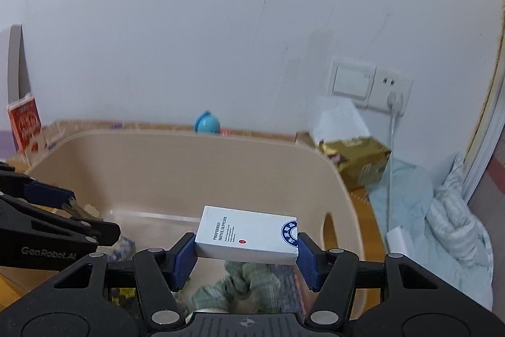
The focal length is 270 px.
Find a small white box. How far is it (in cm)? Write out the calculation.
Position in the image: (247, 235)
Edges: (244, 262), (251, 211)
Size in pixels = sqrt((251 - 244)^2 + (262 - 211)^2) = 51 px
Actual size ≈ 2.8 cm
Distance from the camera = focal length * actual size / size in pixels = 270 * 2.8 / 51 = 14.8 cm
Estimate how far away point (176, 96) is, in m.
0.539
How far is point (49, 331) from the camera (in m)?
0.042
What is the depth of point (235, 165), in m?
0.289
